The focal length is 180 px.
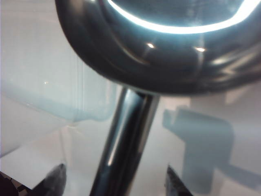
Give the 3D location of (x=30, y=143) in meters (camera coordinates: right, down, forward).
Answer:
(-0.146, 0.065, 0.266)

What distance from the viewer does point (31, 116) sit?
245 mm

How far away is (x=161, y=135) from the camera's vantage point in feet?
0.457

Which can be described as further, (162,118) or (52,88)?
(52,88)

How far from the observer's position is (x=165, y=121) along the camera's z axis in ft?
0.442

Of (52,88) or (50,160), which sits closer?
(52,88)

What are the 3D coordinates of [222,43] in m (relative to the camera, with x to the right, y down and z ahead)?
(0.048, -0.029, 0.101)

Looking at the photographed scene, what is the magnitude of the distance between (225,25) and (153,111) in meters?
0.071

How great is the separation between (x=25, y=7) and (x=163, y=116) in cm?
18.5

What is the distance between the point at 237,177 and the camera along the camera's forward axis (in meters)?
0.115

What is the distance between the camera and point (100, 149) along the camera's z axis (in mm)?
183

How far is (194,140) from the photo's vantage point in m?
0.126

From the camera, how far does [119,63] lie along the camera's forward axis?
14.2 centimetres

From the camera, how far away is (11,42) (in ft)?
0.747

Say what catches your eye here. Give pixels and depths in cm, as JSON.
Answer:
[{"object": "bowl", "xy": [163, 49], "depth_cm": 12.0}]

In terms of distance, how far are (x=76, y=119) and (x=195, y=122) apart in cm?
12.2

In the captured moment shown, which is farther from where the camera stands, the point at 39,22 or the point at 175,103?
the point at 39,22

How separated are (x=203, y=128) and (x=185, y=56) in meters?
0.048
